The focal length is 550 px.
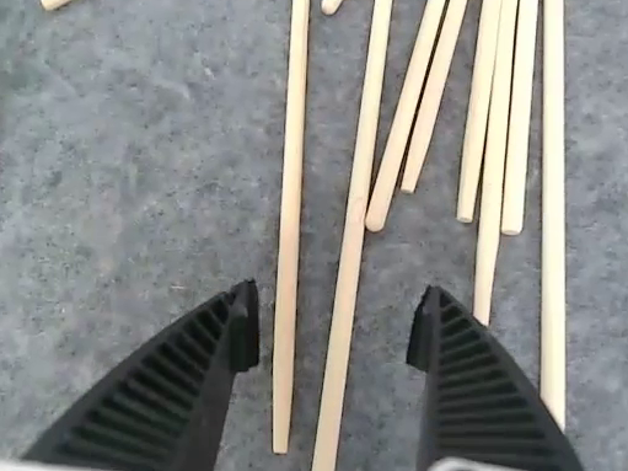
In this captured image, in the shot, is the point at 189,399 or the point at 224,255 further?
the point at 224,255

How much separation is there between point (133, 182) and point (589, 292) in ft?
0.456

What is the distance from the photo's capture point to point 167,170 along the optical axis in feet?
0.574

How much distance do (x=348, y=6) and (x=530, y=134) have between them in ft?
0.241

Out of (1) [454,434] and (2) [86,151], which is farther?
(2) [86,151]

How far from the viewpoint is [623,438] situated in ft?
0.483

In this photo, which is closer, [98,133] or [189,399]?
[189,399]

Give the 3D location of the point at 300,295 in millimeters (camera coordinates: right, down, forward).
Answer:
(-4, 18, 162)

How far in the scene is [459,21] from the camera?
17.7 cm

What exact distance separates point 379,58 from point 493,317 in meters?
0.086

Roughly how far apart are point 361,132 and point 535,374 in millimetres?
84

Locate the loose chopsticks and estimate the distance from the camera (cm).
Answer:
(355,164), 16.8 cm

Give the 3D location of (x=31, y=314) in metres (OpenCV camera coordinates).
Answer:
(-0.085, 0.024, 0.167)

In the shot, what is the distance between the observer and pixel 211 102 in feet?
0.590

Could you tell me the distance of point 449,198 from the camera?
16.7 centimetres

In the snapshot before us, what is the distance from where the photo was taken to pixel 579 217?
0.163 m

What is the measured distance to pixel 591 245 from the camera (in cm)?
16.0

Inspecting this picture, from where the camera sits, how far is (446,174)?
0.553ft
